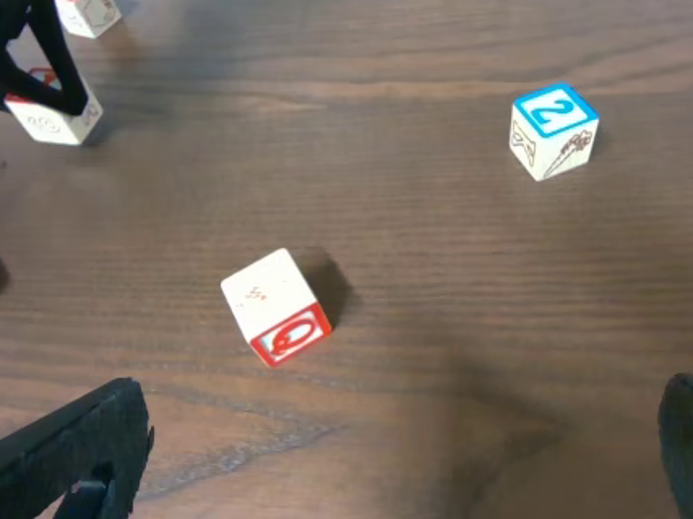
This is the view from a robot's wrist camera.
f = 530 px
If this photo were mirrored horizontally, which would appear on the left, the white cube located at column 554, row 127 or the block located at column 276, row 308? the white cube
If this photo were rotated a quarter turn clockwise, which part would the white cube located at column 554, row 127 end up in, bottom or top? bottom
